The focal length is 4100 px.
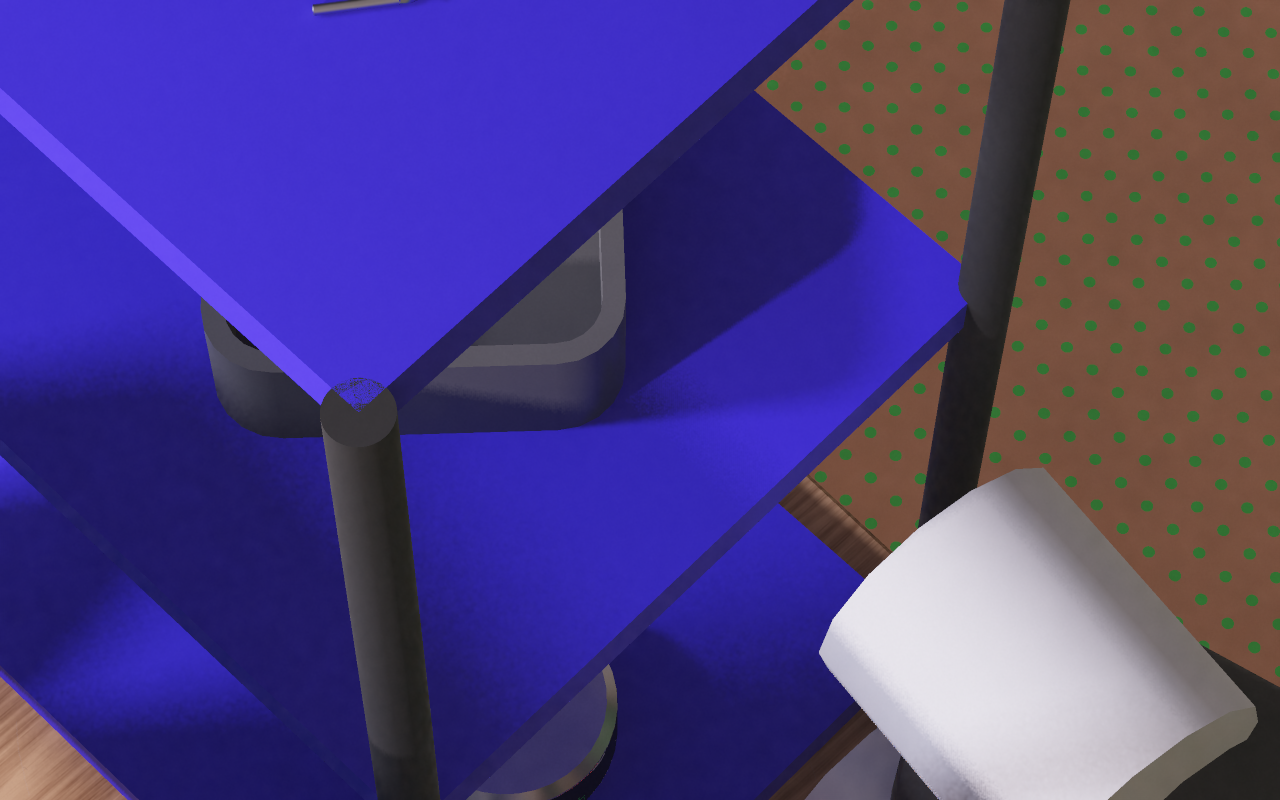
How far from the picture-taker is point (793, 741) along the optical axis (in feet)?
5.228

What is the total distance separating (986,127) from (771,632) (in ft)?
1.344

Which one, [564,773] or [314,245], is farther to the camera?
[564,773]

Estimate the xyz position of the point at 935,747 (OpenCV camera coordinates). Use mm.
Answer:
(91, 107, 1266)

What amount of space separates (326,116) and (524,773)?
56.2 cm

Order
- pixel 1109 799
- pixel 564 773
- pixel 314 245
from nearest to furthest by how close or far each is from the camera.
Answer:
pixel 314 245
pixel 1109 799
pixel 564 773

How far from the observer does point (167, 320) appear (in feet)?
4.392

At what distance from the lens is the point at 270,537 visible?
51.38 inches

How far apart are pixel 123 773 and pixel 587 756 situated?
0.183 meters

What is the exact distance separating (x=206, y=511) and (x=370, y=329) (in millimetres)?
317

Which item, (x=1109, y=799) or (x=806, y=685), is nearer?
(x=1109, y=799)

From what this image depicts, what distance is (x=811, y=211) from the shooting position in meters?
1.357

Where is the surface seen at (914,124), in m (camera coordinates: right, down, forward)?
(0.176, -0.177, 2.633)

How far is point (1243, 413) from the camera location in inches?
100.21

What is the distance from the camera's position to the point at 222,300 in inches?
40.01

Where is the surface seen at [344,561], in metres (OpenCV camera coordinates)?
(-0.077, 0.042, 1.065)

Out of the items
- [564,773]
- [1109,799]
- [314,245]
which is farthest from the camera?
[564,773]

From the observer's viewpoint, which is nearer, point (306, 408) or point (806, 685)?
point (306, 408)

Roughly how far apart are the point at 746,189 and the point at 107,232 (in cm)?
21.2

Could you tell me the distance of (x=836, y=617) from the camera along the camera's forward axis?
1280mm

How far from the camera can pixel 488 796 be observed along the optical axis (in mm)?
1547

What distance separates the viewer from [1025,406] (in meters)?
2.546

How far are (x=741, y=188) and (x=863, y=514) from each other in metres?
1.166
